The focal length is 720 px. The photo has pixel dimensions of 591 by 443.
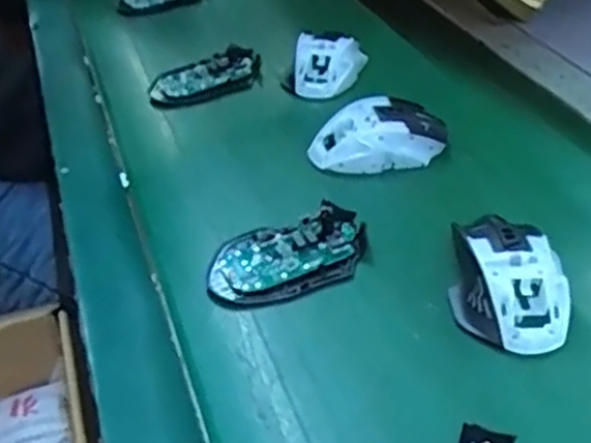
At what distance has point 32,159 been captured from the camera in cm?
85.5

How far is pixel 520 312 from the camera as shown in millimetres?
443

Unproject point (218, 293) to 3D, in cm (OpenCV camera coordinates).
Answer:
(-5.1, 4.8, 48.7)

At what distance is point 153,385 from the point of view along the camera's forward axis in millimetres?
435

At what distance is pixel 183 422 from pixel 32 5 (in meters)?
0.667

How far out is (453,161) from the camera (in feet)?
1.959

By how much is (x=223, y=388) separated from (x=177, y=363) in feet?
0.117

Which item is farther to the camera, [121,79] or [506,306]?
[121,79]

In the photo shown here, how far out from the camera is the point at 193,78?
0.726m

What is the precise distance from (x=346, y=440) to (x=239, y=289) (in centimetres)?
13.2

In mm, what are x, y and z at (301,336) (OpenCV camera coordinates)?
(4, 74, 463)

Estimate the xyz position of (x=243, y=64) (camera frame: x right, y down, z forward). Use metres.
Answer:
(-0.053, -0.159, 0.735)

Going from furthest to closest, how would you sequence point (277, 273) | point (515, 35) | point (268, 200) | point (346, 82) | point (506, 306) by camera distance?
point (515, 35)
point (346, 82)
point (268, 200)
point (277, 273)
point (506, 306)

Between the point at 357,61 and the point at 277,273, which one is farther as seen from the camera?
the point at 357,61

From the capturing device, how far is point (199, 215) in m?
0.569

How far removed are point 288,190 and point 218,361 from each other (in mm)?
172

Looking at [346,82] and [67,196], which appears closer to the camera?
[67,196]

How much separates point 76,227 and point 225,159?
139mm

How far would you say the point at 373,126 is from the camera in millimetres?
590

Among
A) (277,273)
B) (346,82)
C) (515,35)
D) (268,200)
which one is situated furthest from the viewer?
(515,35)

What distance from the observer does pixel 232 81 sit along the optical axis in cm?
72.0

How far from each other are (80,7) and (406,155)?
0.543m

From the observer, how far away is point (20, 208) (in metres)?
0.839
